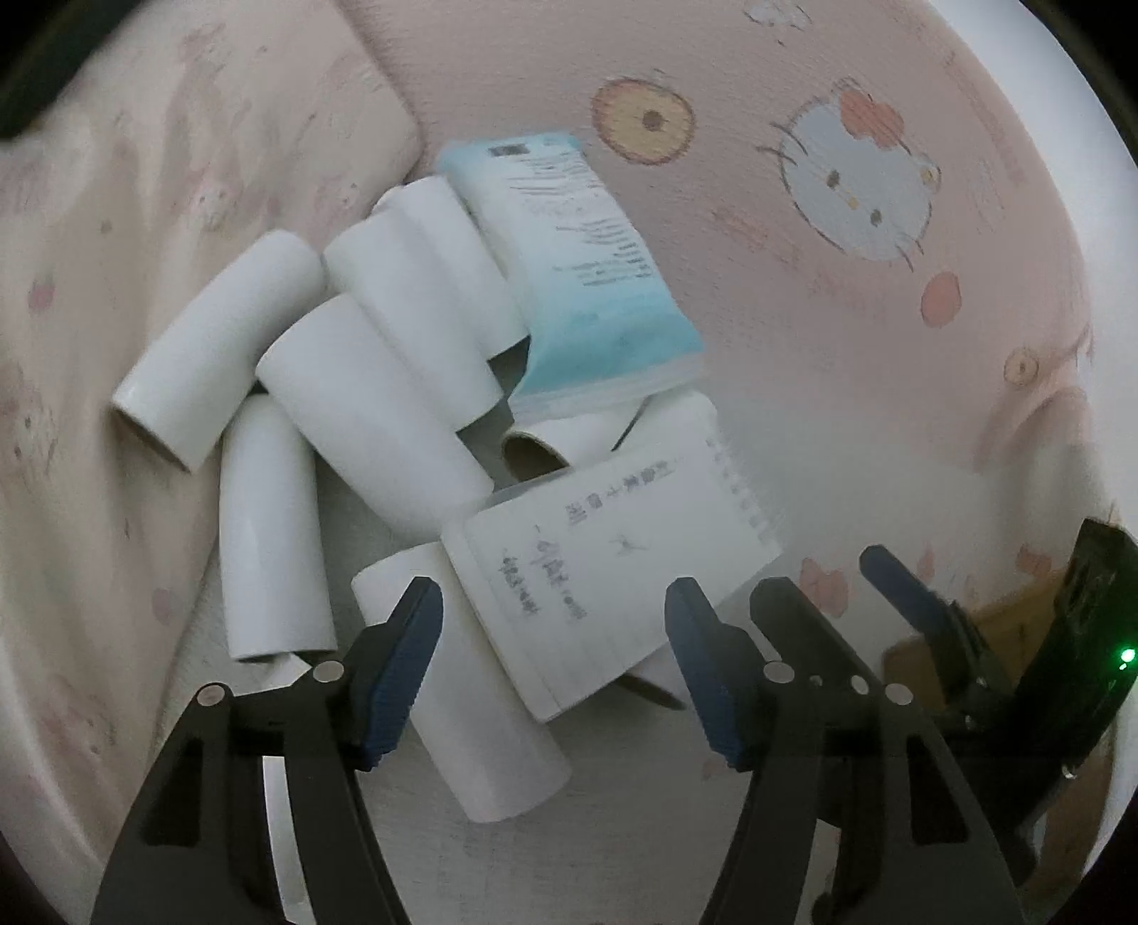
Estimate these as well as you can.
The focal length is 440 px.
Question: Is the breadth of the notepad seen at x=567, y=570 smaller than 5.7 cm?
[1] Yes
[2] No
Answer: 2

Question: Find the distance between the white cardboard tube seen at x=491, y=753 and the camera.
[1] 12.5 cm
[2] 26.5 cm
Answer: 1

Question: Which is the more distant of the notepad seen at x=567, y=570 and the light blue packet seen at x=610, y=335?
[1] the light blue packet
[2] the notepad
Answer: 1

